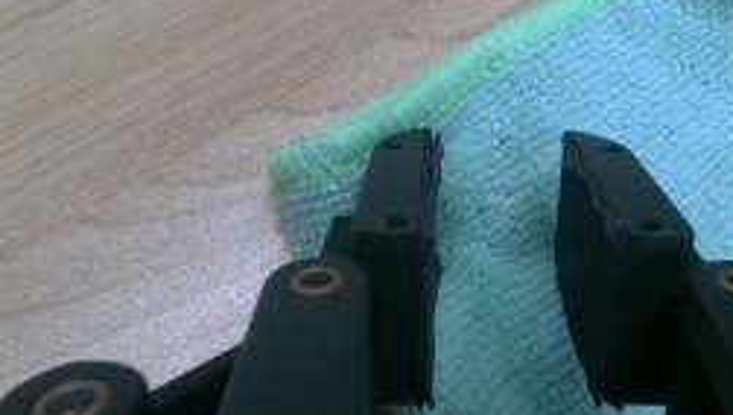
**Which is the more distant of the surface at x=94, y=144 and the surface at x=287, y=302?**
the surface at x=94, y=144

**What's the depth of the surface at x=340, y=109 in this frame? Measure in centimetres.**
12.0cm

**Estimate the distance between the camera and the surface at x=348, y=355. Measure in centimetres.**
6.2cm

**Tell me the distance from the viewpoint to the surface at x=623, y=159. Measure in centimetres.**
8.7cm

